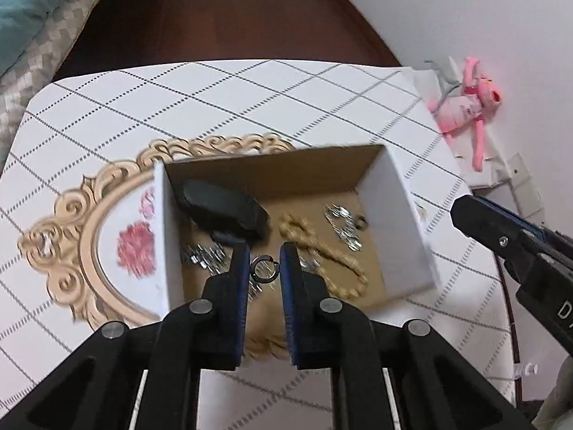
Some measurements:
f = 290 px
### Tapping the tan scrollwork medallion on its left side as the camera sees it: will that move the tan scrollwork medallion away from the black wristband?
no

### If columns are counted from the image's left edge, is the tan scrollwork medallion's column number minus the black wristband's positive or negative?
negative

